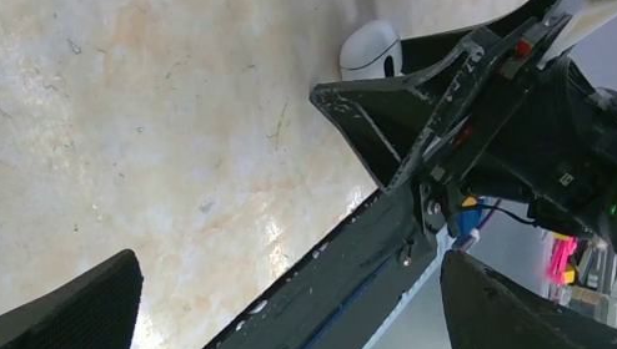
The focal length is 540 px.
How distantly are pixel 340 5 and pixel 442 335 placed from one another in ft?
1.264

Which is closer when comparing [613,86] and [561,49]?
[561,49]

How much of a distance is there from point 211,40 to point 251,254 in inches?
5.02

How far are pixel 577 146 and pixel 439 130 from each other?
0.202 feet

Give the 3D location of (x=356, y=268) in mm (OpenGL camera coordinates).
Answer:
(37, -73, -417)

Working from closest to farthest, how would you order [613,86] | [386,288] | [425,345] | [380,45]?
[380,45] < [386,288] < [425,345] < [613,86]

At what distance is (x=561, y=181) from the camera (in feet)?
0.846

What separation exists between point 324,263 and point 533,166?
0.552 feet

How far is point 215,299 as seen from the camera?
12.05 inches

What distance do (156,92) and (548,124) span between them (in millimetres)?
181

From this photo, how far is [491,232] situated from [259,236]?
0.394 meters

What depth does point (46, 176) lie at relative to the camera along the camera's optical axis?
215mm

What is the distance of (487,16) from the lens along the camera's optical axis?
52.2 cm

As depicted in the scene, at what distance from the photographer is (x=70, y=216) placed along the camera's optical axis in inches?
8.93

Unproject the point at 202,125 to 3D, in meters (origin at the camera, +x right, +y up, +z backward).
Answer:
(-0.054, 0.025, -0.275)

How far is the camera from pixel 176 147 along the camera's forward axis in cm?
26.5

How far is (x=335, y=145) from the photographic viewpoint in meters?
0.368

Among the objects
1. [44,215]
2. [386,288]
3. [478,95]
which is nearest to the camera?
[44,215]

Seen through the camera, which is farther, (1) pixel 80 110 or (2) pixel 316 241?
(2) pixel 316 241

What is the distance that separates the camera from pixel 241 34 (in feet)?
0.932

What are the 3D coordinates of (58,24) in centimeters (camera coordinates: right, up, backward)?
(-9.8, 5.9, -20.8)

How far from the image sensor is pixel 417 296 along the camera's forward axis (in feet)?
1.669

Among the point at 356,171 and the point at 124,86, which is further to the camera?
the point at 356,171
